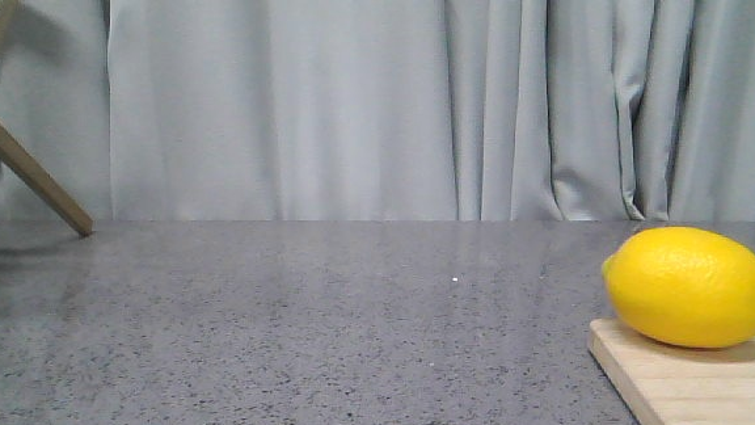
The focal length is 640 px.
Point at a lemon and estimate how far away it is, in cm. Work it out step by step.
Position in the image: (694, 286)
Endpoints: (693, 228), (693, 348)
Size in pixels = 348 - 228 = 120 px
Actual size ≈ 6.4 cm
Depth = focal length × actual size / size in pixels = 640 × 6.4 / 120 = 34.1 cm
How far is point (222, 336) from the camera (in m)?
0.417
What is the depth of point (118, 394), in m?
0.346
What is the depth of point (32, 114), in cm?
65.9
